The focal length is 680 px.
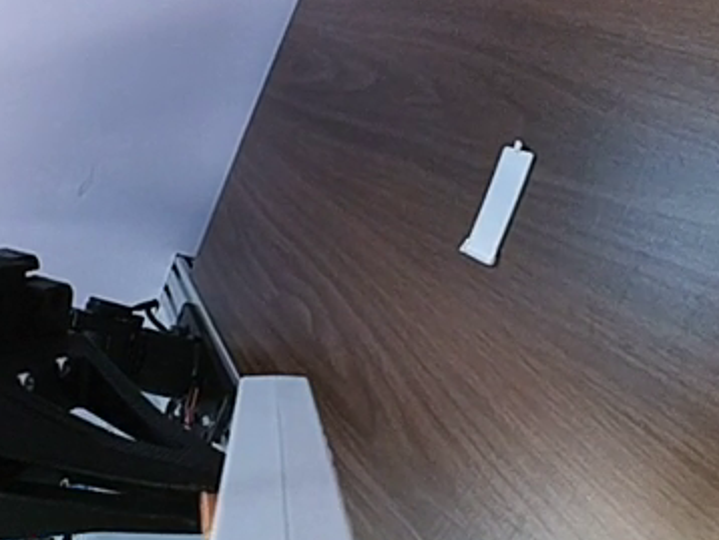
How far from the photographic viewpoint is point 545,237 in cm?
32.2

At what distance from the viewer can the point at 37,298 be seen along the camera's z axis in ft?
0.673

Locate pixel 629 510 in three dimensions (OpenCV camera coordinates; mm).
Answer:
(107, 93, 242)

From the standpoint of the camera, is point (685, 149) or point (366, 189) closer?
point (685, 149)

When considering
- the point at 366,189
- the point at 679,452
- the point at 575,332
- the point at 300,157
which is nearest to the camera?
the point at 679,452

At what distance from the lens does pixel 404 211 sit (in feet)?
1.409

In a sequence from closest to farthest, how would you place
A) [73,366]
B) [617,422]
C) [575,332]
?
[73,366], [617,422], [575,332]

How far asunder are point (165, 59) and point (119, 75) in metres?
0.055

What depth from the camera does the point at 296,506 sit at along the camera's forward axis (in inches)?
3.73

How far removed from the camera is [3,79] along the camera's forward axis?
2.128 feet

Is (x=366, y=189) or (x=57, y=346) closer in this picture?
(x=57, y=346)

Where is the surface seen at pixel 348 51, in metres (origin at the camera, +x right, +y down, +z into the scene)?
(-0.007, -0.187, 0.566)

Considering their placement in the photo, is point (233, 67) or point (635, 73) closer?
point (635, 73)

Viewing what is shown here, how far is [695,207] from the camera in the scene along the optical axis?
0.828 feet

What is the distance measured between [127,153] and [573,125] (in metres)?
0.558

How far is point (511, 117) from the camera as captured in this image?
36.5 cm

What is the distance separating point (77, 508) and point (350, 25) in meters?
0.501

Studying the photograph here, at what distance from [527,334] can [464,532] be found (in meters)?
0.099

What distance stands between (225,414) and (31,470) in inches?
15.68

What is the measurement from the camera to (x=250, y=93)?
76.4 centimetres

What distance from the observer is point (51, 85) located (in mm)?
672

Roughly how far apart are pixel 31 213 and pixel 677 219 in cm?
68.2

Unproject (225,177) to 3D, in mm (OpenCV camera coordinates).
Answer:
(-157, -109, 789)
